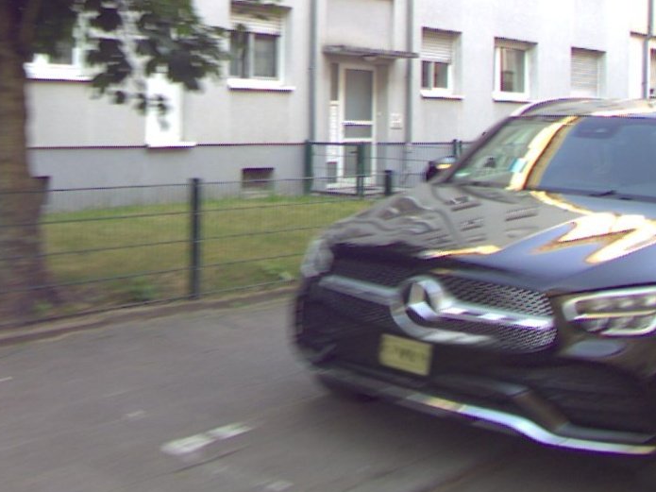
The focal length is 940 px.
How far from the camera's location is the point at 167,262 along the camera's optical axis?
7.62 m

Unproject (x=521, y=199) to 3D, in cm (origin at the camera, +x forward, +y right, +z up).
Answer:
(479, 89, 23)

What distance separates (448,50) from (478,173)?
549 inches

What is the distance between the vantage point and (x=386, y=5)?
17268 mm

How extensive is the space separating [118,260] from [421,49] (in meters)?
11.1

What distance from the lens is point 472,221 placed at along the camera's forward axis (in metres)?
4.49

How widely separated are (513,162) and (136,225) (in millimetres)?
4505

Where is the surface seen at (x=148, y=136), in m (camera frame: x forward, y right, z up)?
(13.15, -2.53, 1.47)

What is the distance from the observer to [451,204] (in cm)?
474

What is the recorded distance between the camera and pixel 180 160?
44.2 feet

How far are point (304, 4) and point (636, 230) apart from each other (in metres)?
11.6

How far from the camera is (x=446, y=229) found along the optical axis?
4449mm

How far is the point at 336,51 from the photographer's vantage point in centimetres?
1609

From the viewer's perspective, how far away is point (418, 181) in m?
5.52

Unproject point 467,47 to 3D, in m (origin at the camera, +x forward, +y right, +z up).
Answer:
(19.49, 2.73, 3.82)

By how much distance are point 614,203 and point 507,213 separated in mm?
542

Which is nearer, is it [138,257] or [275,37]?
[138,257]

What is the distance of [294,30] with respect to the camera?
1520cm

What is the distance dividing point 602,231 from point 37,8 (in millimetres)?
3707
